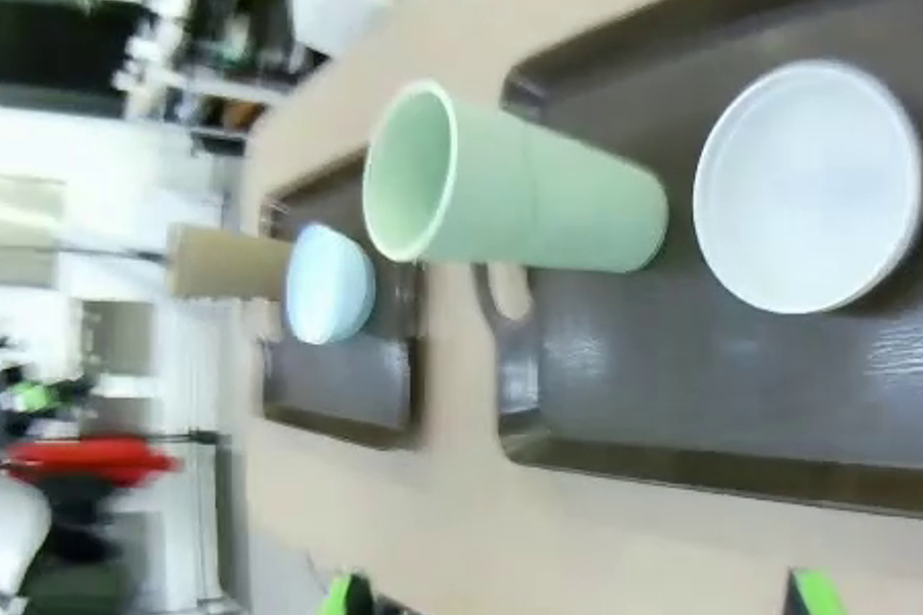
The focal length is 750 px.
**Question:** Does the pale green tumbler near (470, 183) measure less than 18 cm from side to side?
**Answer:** yes

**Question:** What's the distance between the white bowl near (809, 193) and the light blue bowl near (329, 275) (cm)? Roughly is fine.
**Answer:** Somewhere around 46 cm.

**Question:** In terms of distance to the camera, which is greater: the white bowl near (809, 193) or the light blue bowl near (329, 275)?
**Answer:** The farther one is the light blue bowl.

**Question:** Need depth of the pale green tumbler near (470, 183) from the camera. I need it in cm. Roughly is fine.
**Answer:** Depth: 33 cm.

